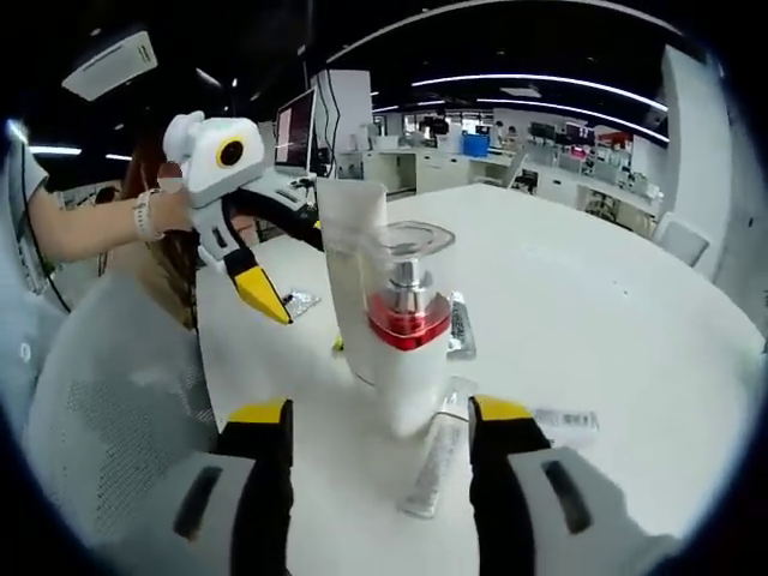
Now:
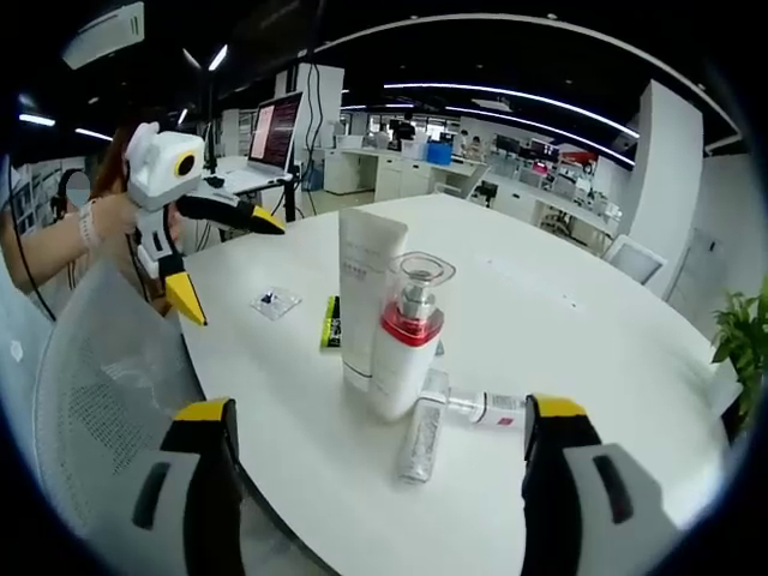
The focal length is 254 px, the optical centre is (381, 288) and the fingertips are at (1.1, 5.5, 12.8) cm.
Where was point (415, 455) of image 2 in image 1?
[424, 484]
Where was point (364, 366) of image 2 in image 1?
[367, 372]
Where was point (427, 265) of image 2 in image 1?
[417, 235]
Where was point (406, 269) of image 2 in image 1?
[389, 244]
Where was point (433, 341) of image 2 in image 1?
[440, 339]
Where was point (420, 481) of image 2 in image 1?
[425, 517]
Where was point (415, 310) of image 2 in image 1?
[406, 298]
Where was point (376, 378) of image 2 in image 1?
[378, 387]
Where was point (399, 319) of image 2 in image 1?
[384, 312]
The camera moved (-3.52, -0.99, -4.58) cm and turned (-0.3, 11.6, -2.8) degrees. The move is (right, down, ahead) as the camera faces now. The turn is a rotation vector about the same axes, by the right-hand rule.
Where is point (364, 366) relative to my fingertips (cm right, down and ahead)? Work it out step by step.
Same point in image 1: (367, 372)
Lens distortion: small
Without the rotation = (367, 372) rotated by (0.3, -11.6, 2.8) degrees = (310, 371)
Parallax in x = 310 - 364 = -54 px
Pixels from centre = 310 - 381 = -71 px
Depth = (focal length * move right - pixels from centre * move ahead) / parallax = (254 * (-3.52) - (-71) * (-4.58)) / (-54) = (-894.08 - 325.18) / (-54) = -1219.26 / (-54) = 22.6 cm
Right of the camera: about -1.6 cm
Down from the camera: about 7.3 cm
Offset = (right, down, depth) - fingertips = (-1.6, 7.3, 22.6) - (1.1, 5.5, 12.8) = (-2.7, 1.8, 9.8) cm
Between the fingers? no
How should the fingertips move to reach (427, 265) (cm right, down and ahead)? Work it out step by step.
Same point in image 1: (417, 235)
Lens distortion: small
Without the rotation = (417, 235) rotated by (0.3, -11.6, 2.8) degrees = (368, 235)
Parallax in x = 368 - 427 = -59 px
Pixels from centre = 368 - 381 = -13 px
Depth = (focal length * move right - pixels from centre * move ahead) / parallax = (254 * (-3.52) - (-13) * (-4.58)) / (-59) = (-894.08 - 59.54) / (-59) = -953.62 / (-59) = 16.2 cm
Right of the camera = (x - centre x) * depth / focal length = (427 - 381) * 16.2 / 254 = 2.9 cm
Down from the camera = (y - centre y) * depth / focal length = (265 - 288) * 16.2 / 254 = -1.5 cm
Offset = (right, down, depth) - fingertips = (2.9, -1.5, 16.2) - (1.1, 5.5, 12.8) = (1.8, -7.0, 3.4) cm
Between the fingers? no
